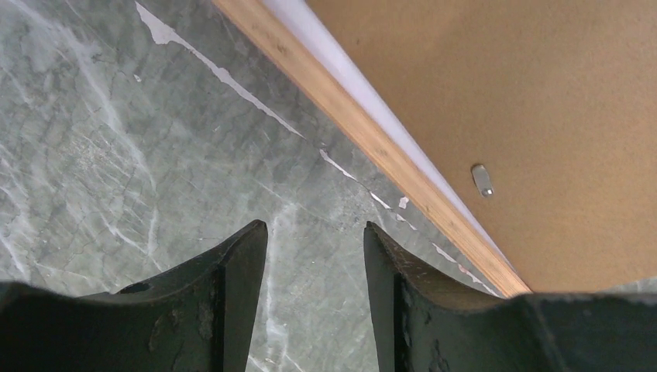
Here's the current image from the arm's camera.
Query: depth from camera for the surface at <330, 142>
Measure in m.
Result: ~0.191 meters
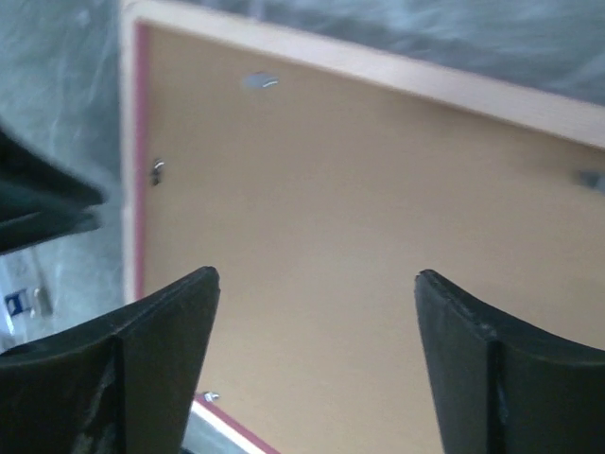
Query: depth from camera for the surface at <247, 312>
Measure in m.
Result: ~0.333 meters
